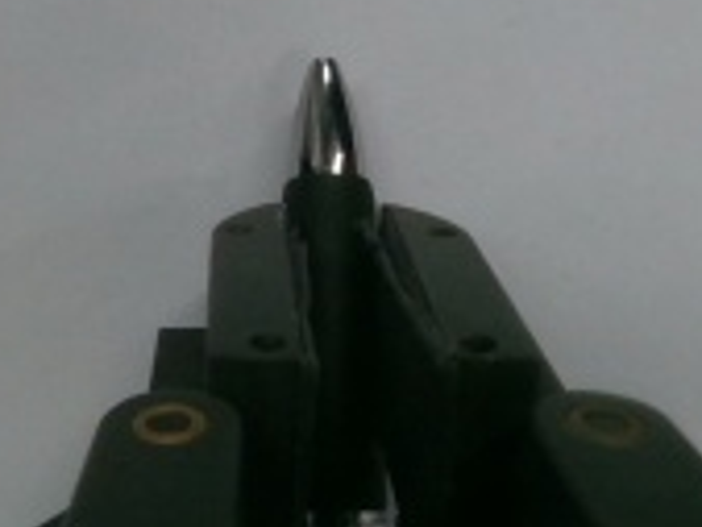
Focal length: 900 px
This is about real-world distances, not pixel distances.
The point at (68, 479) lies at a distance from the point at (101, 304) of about 2.2 centimetres.
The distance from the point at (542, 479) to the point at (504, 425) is 0.6 centimetres.
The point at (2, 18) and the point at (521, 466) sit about 8.9 centimetres from each other.
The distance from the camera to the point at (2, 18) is 11.7 centimetres.
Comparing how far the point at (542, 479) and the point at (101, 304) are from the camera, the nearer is the point at (542, 479).
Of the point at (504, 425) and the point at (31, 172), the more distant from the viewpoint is the point at (31, 172).
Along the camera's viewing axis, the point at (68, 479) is 10.6 centimetres out.
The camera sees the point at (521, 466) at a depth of 7.6 centimetres.
